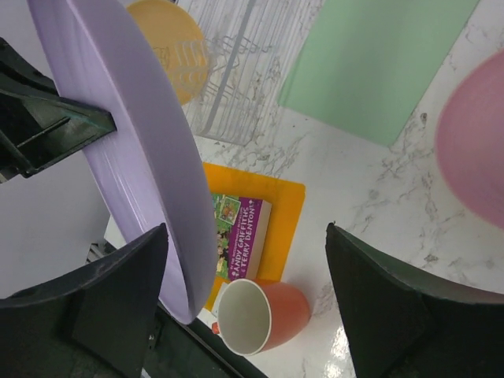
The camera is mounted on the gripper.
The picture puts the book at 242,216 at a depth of 0.477 m.
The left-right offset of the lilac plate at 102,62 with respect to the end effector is 0.049 m to the left.
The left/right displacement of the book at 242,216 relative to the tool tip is 0.010 m to the left.
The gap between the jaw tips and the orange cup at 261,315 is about 0.283 m.
